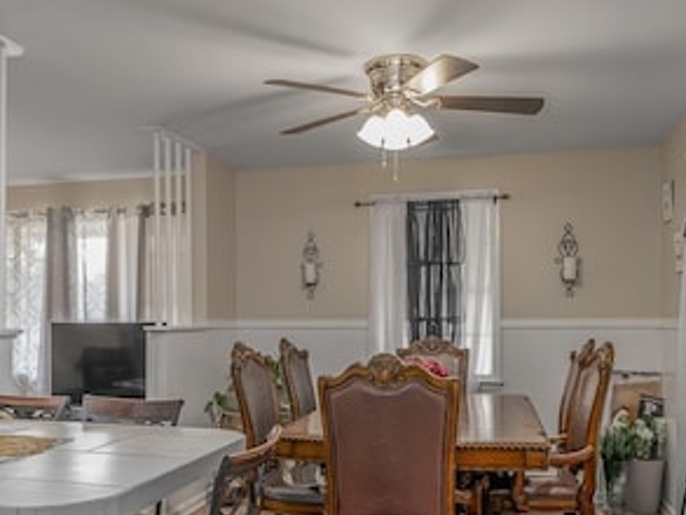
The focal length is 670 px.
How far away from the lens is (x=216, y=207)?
208 inches

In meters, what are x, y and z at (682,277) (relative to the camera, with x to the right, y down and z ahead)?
(1.93, 0.13, 3.94)

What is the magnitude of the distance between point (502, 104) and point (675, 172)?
6.78ft

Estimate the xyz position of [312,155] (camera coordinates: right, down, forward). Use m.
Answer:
(-0.24, -0.74, 5.25)

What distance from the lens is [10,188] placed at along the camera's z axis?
6.09 meters

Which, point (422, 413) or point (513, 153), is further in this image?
point (513, 153)

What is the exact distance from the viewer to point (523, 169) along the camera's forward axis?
5.31 m

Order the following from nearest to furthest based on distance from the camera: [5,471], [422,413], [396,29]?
[5,471] < [422,413] < [396,29]

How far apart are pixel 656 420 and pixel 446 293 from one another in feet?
5.62

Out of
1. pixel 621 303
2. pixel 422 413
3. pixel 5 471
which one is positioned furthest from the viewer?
pixel 621 303

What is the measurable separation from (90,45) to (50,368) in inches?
112

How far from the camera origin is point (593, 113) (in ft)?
14.2

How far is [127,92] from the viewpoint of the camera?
149 inches

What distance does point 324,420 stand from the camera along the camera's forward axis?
2412mm

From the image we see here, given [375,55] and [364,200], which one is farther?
[364,200]

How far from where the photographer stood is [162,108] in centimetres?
408

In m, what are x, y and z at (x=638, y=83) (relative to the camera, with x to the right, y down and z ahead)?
(1.55, -0.90, 3.78)

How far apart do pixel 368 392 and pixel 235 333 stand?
329 cm

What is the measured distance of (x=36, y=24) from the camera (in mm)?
2962

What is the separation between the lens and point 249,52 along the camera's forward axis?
10.8 ft

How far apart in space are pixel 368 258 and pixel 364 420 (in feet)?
10.2

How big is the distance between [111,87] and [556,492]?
309cm
